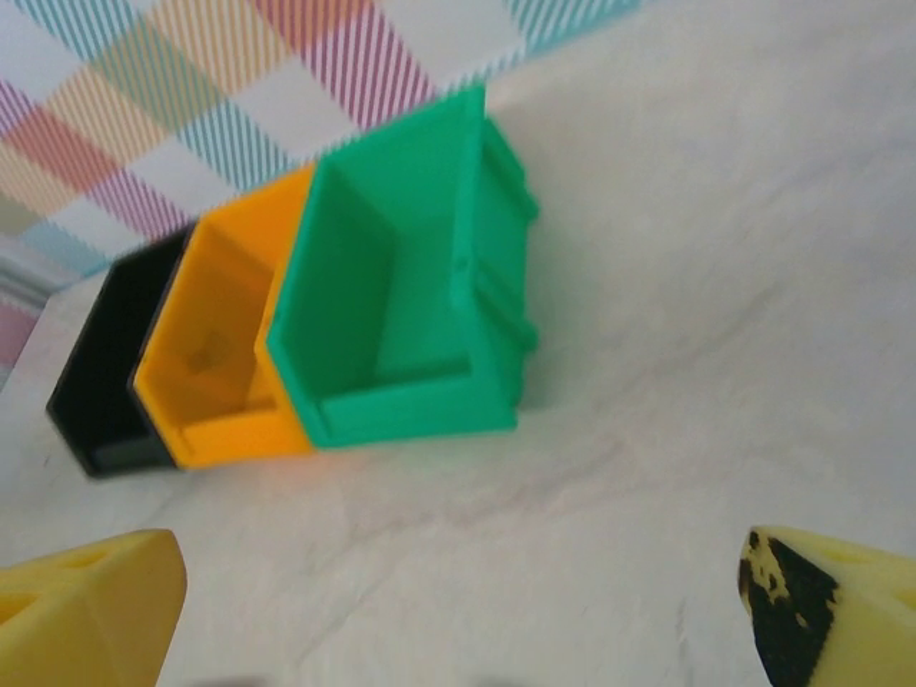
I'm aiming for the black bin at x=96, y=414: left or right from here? left
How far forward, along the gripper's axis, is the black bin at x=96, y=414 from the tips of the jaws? around 297 mm
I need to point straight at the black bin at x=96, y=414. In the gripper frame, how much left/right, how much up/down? 280 mm to the left, then 168 mm down
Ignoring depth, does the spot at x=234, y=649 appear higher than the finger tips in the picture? no
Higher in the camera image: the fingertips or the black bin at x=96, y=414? the black bin at x=96, y=414
